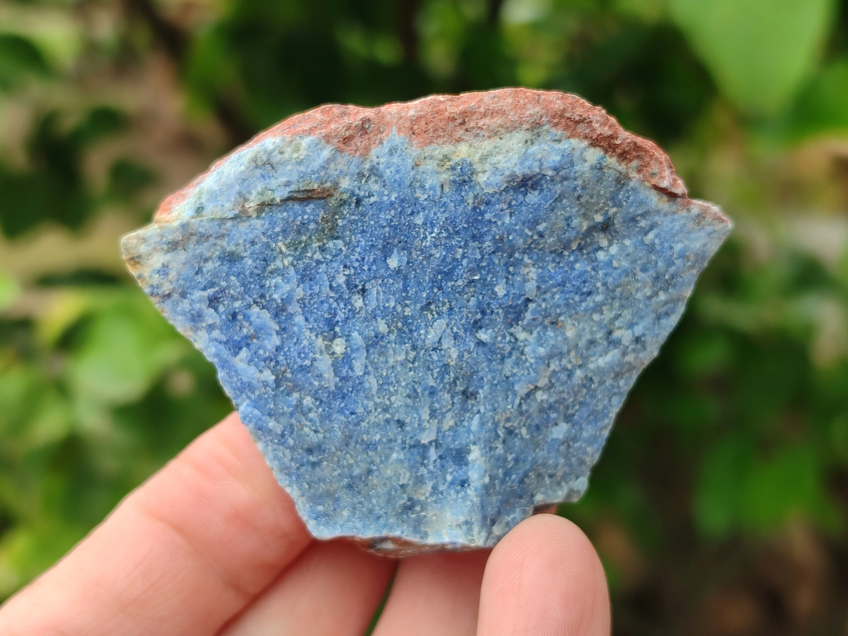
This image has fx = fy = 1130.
**Question:** Give the depth of the surface at (647, 255) relative to the camera. (Unit: centimeters) No need to be exact. Return JSON.
**Answer:** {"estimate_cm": 14}

**Question:** Give the depth of the dumortierite stone seen at (428, 301) relative to the camera. (Unit: centimeters) No need to be exact. Return JSON.
**Answer:** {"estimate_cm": 13}

**Question:** Give the depth of the surface at (528, 293) relative to the camera. (Unit: centimeters) No need to be exact. Return JSON.
**Answer:** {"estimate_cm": 13}

**Question:** Give the depth of the surface at (560, 108) relative to the camera. (Unit: centimeters) No need to be exact. Return JSON.
**Answer:** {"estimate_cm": 13}

